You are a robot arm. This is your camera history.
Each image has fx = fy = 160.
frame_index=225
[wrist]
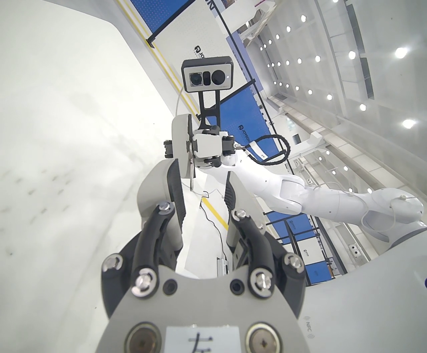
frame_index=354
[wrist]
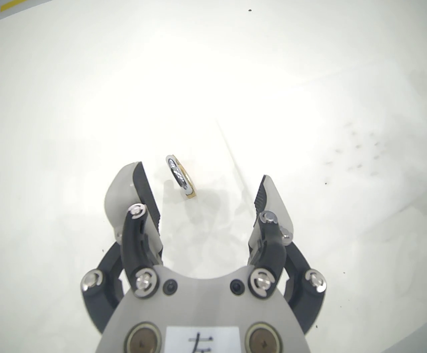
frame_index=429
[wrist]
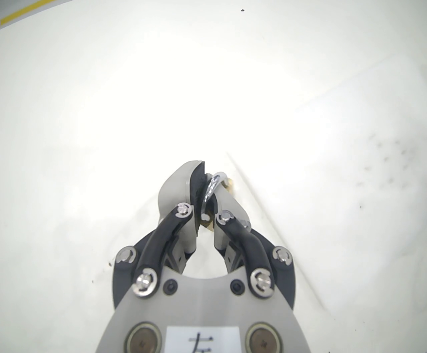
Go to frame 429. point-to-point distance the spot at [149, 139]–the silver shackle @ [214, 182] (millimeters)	99
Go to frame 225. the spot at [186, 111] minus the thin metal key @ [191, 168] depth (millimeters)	2791
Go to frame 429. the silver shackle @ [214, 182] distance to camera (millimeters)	122
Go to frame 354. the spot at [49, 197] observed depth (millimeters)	180
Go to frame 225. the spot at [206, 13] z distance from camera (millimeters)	2108
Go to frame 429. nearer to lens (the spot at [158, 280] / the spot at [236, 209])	spot at [158, 280]
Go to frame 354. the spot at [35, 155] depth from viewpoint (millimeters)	184
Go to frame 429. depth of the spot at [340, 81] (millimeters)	186
